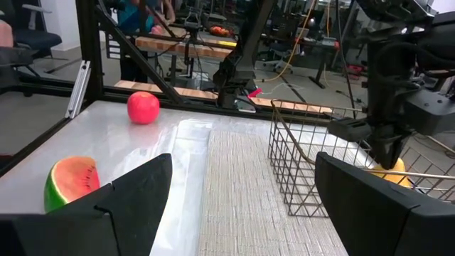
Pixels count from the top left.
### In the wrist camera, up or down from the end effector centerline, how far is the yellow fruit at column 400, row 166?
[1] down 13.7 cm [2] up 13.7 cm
[1]

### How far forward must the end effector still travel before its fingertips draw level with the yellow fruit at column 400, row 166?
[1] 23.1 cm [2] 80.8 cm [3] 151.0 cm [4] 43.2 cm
[1]

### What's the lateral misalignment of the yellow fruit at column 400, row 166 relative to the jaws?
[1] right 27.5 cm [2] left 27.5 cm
[1]

